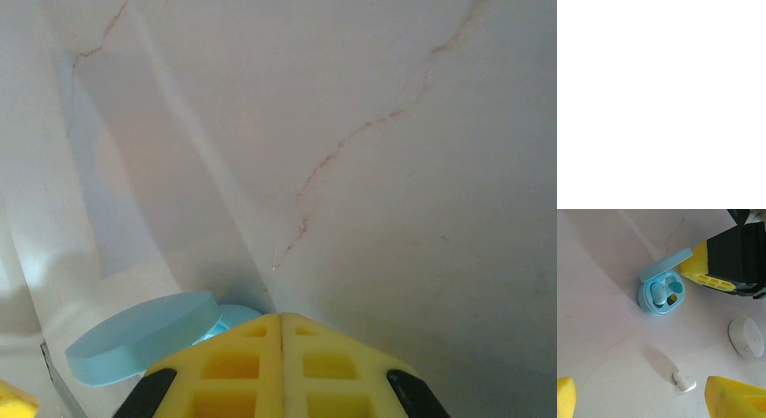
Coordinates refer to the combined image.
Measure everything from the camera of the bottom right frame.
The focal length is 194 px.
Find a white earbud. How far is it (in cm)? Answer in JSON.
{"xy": [684, 382], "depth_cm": 19.9}
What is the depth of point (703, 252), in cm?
19.3
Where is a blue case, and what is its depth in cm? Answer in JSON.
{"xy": [661, 292], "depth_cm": 18.1}
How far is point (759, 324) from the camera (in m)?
0.329
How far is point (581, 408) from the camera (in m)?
0.150
